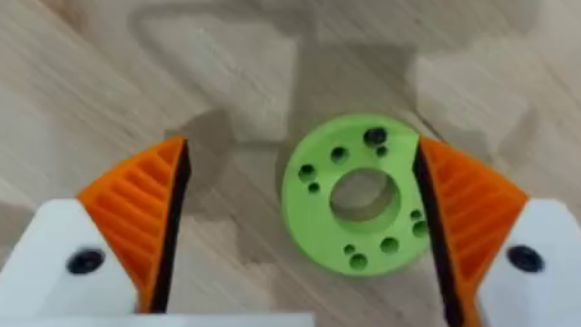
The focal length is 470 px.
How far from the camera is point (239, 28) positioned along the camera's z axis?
242mm

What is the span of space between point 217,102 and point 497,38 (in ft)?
0.502

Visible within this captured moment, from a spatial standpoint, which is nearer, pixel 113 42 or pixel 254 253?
pixel 113 42

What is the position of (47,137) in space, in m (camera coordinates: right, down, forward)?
(-0.134, -0.015, 0.259)

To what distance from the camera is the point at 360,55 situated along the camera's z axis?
0.246 meters

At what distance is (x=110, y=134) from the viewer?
25.8 centimetres

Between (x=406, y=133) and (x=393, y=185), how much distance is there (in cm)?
3.2

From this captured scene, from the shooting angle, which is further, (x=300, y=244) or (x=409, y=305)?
(x=409, y=305)

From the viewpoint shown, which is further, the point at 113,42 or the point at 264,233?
the point at 264,233

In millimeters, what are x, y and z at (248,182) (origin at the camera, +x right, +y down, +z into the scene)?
(-24, 10, 265)

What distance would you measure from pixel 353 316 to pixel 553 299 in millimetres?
206

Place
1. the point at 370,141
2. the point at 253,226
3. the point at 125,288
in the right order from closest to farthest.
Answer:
the point at 125,288 < the point at 370,141 < the point at 253,226

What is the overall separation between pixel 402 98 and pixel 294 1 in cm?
7.8

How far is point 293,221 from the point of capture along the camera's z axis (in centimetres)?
25.1

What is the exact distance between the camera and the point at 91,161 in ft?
0.863

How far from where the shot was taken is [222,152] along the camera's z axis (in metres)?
0.261

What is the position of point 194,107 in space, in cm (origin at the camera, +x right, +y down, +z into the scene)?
(-5.2, -3.0, 25.4)

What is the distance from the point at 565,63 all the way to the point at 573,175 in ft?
0.212

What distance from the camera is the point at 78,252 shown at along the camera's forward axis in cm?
13.6

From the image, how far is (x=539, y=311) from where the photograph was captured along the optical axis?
3.61 inches

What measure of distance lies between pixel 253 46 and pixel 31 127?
13.1 centimetres

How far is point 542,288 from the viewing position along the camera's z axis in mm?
96

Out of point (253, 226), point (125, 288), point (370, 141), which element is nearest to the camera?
point (125, 288)
